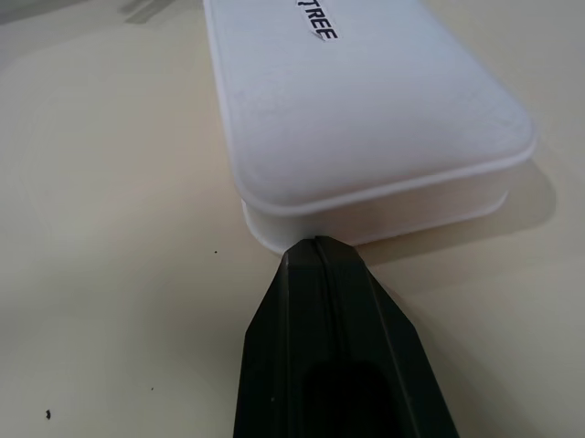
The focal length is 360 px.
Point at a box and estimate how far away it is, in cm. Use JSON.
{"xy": [370, 131], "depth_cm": 8.8}
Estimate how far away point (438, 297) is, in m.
0.095
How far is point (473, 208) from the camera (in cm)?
9.9
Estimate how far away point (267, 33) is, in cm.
11.4
